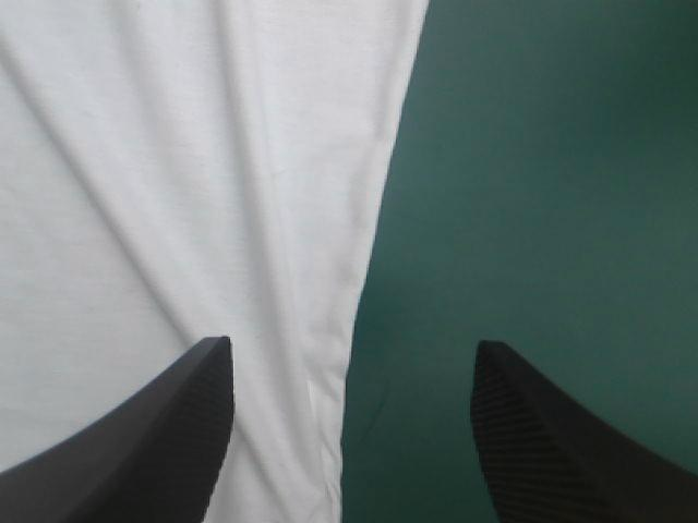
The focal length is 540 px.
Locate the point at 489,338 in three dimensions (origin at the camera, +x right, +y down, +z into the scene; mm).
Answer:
(69, 50, 266)

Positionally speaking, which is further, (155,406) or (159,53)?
(159,53)

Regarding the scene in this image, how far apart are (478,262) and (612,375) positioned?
8.7 centimetres

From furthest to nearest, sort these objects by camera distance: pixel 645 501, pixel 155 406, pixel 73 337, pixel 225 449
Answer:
pixel 73 337
pixel 225 449
pixel 155 406
pixel 645 501

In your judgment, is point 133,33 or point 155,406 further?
point 133,33

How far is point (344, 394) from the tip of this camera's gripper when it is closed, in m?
0.144

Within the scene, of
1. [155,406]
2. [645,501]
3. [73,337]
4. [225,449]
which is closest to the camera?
[645,501]

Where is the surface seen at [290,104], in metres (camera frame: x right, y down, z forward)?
(-0.028, -0.064, 0.262)

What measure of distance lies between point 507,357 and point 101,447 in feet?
0.244

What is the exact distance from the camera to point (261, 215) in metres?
0.259

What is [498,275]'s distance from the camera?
26.7cm

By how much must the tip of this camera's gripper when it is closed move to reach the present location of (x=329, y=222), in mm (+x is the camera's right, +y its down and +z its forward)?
(-10, -39, 139)

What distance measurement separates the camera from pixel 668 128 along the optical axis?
0.274 meters

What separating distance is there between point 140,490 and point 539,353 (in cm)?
23.1

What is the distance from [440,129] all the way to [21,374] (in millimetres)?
228

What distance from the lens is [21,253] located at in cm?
25.1

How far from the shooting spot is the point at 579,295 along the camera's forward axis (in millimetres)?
269

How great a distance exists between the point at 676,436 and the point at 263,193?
0.238 meters

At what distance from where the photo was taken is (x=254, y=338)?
0.845ft

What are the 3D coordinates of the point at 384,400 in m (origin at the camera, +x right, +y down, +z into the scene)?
(0.018, 0.080, 0.261)

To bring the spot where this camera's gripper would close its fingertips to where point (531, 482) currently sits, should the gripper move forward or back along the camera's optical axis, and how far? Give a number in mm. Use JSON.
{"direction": "back", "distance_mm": 33}

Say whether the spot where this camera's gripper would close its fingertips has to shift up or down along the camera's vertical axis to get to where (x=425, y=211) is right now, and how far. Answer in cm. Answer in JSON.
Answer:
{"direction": "up", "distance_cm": 4.4}

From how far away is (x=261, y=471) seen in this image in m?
0.255

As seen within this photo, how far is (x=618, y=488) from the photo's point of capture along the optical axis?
67 mm

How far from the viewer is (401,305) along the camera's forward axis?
0.863ft

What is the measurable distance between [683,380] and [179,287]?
0.252 meters
